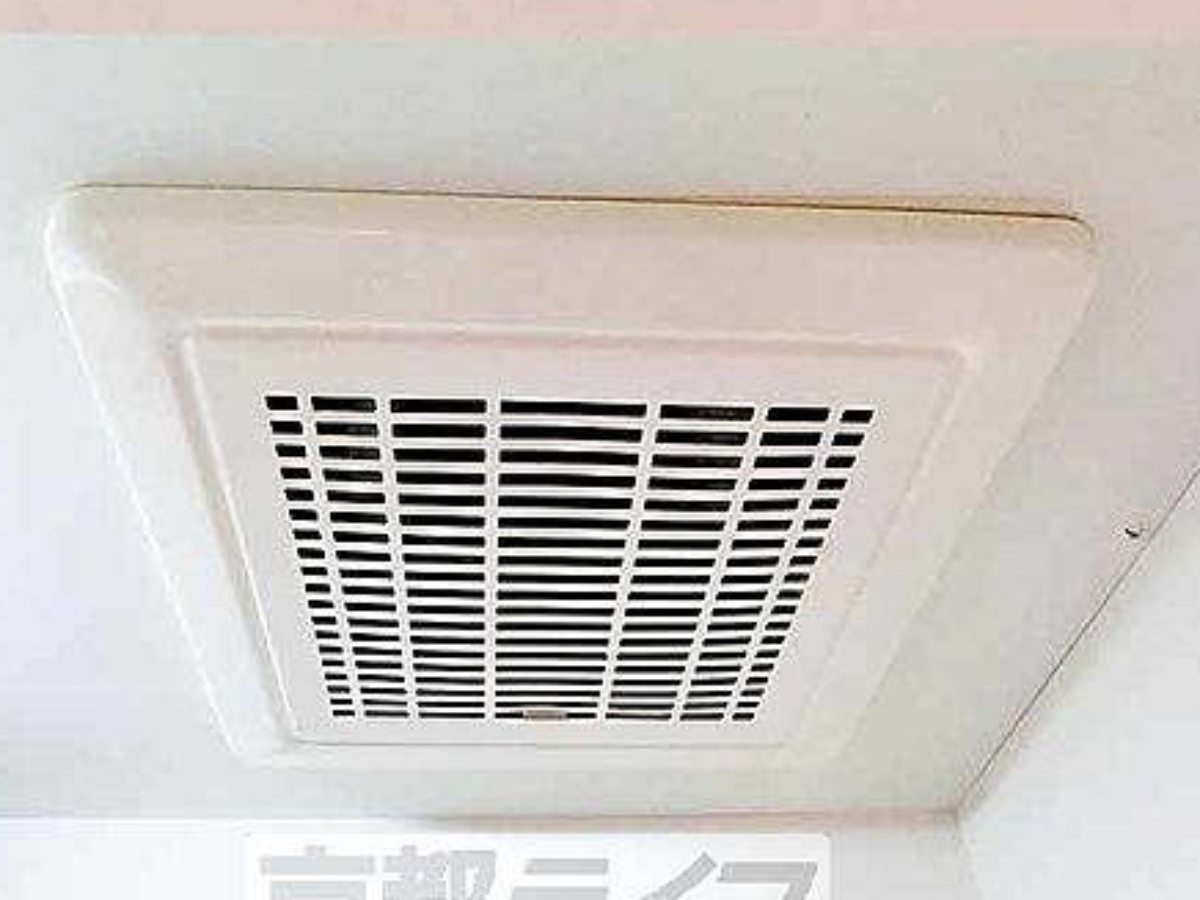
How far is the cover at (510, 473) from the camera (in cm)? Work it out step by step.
Edge pixels: (50, 276), (1091, 302)
True size ≈ 50.3 cm
Size in the image = sqrt((1091 - 50)^2 + (302 - 276)^2) = 1041 px
Focal length ≈ 910 px
Depth = focal length * true size / size in the image = 910 * 50.3 / 1041 = 44.0 cm
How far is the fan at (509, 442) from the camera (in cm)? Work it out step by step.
Edge pixels: (51, 277), (1098, 277)
True size ≈ 50.6 cm
Size in the image = 1098 - 51 = 1047 px
Depth = focal length * true size / size in the image = 910 * 50.6 / 1047 = 44.0 cm
